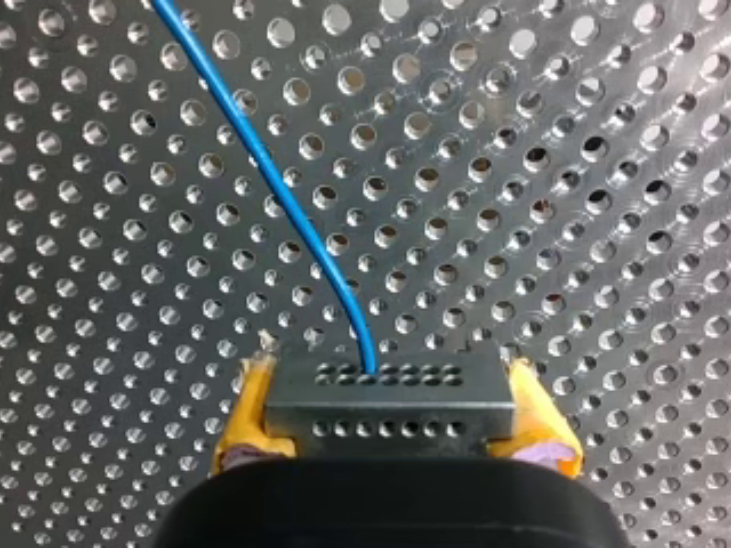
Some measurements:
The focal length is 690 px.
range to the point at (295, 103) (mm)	251
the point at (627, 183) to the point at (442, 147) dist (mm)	68
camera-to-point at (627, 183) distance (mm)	250
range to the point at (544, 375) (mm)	289
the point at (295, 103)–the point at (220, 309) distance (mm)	97
